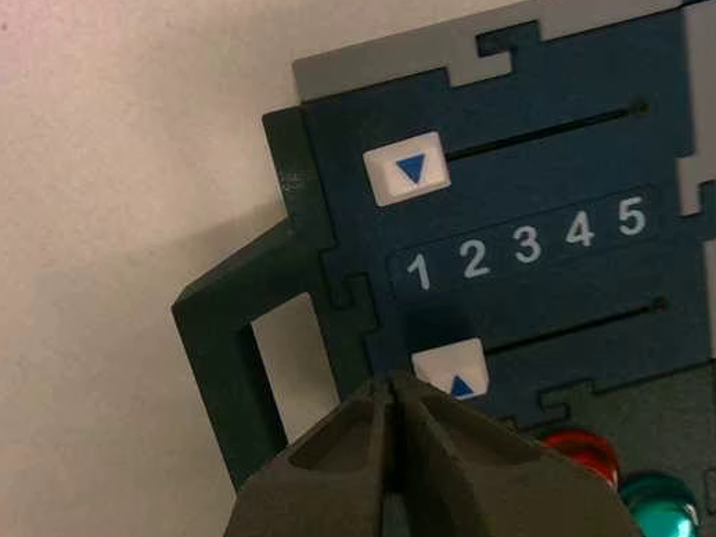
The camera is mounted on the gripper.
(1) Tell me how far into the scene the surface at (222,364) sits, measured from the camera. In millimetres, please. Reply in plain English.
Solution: The depth is 162 millimetres.
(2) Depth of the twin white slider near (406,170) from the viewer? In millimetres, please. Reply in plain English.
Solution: It's about 140 millimetres away.
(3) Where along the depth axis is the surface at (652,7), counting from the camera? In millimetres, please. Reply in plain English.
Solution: Looks like 152 millimetres.
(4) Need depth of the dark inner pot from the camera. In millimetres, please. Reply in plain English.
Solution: I don't see any dark inner pot in this image.
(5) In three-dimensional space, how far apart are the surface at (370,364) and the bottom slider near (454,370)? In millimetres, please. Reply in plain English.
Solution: Estimated: 23 millimetres.
